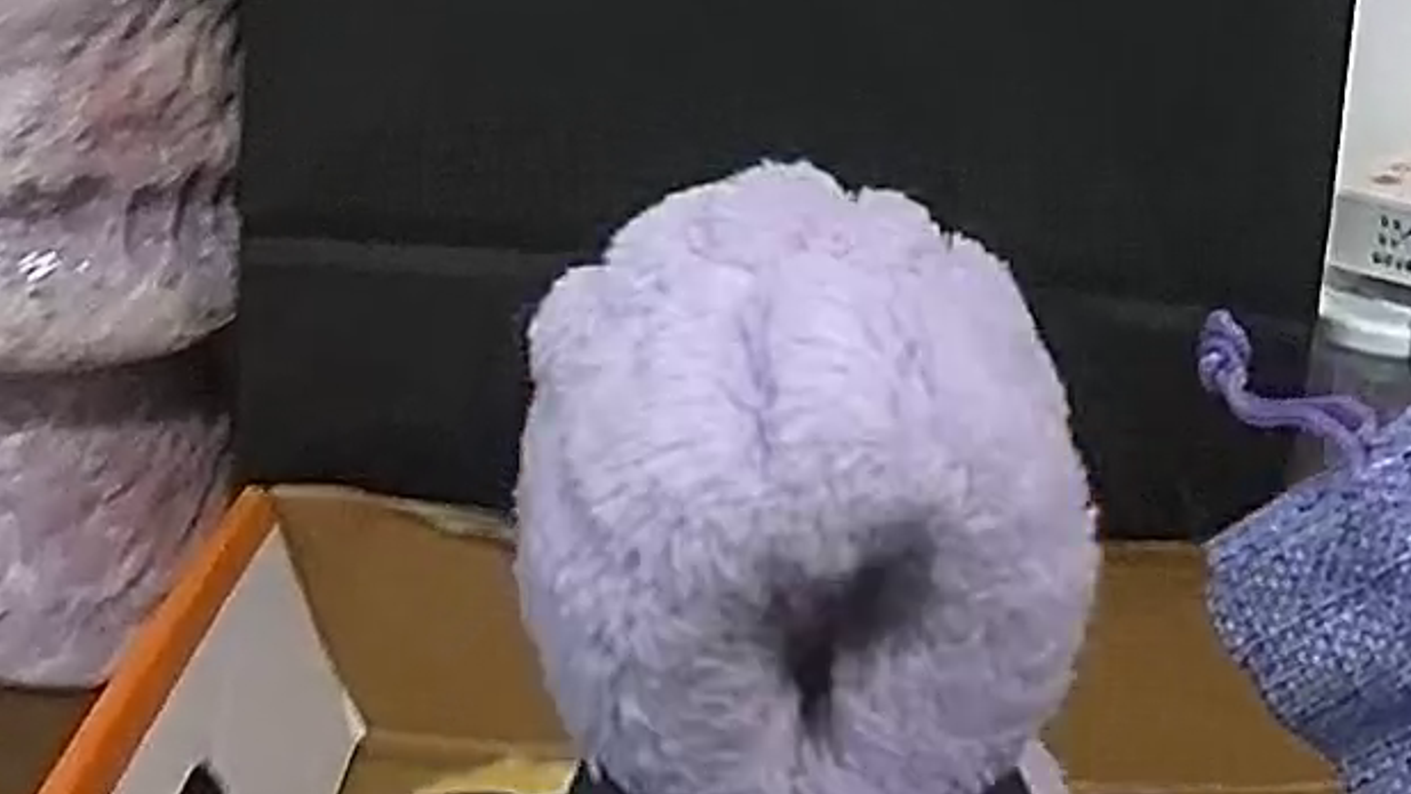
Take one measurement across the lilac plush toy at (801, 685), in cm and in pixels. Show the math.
True span ≈ 3.7 cm
Edge pixels: (549, 685), (1071, 685)
Span in pixels = 1071 - 549 = 522 px
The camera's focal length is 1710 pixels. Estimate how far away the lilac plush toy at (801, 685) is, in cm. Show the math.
Depth = focal length · true span / span in pixels = 1710 · 3.7 / 522 = 12.1 cm
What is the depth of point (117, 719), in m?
0.282
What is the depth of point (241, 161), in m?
0.381
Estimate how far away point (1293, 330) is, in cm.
39.3
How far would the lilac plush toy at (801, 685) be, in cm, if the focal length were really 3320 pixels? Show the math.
Depth = focal length · true span / span in pixels = 3320 · 3.7 / 522 = 23.5 cm
